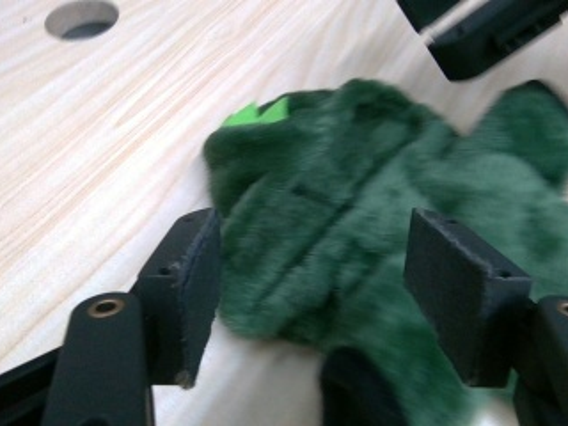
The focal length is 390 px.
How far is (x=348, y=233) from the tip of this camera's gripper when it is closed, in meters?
0.04

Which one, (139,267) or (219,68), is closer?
(139,267)

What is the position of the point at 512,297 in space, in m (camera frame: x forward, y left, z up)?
(0.069, -0.041, -0.015)

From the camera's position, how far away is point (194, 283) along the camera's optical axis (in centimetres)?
7.6

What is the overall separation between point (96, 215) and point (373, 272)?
13.4 centimetres

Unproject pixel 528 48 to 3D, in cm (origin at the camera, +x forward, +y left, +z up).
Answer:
(26.5, -16.8, 11.3)

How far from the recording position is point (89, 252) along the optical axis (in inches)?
6.92

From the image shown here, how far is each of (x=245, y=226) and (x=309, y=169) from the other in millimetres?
35

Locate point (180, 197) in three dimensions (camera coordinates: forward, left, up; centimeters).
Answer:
(19.3, 5.2, 0.8)

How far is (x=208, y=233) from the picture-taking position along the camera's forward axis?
0.289ft

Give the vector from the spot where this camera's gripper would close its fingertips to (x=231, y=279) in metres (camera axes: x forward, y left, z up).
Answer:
(0.040, 0.030, -0.019)

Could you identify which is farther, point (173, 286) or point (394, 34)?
point (394, 34)

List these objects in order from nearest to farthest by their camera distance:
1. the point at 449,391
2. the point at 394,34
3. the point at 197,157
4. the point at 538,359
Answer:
1. the point at 538,359
2. the point at 449,391
3. the point at 197,157
4. the point at 394,34

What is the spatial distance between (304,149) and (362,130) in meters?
0.04

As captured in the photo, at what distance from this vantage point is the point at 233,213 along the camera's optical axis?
16.0 centimetres

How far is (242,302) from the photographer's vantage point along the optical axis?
0.15m

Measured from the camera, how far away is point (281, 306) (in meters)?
0.15

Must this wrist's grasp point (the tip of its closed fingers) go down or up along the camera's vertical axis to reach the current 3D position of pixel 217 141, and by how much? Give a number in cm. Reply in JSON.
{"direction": "up", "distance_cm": 4.1}

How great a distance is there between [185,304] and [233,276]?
0.273 ft

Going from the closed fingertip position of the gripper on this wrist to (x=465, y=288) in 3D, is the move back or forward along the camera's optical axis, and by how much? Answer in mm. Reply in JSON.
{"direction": "back", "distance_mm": 38}

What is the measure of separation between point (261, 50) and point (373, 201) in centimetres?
15.3

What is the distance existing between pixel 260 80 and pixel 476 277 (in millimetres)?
199

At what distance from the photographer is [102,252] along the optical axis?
0.578ft

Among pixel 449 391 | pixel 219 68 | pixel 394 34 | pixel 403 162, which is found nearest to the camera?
pixel 449 391

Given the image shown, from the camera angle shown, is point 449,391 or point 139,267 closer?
point 449,391

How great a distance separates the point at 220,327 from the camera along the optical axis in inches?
6.30

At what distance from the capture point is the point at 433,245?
0.09 meters
